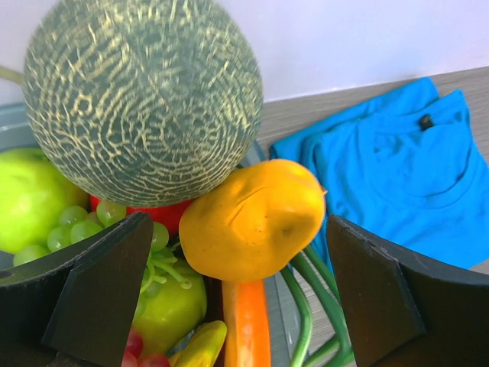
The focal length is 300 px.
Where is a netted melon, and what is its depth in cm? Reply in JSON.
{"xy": [141, 92], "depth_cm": 11.4}
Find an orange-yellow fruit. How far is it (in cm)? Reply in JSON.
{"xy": [253, 222], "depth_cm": 15.1}
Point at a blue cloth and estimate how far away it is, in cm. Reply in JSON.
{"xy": [396, 167], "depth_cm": 32.3}
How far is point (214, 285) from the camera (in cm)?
21.9
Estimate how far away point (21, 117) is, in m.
0.217
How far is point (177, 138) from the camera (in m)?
0.127
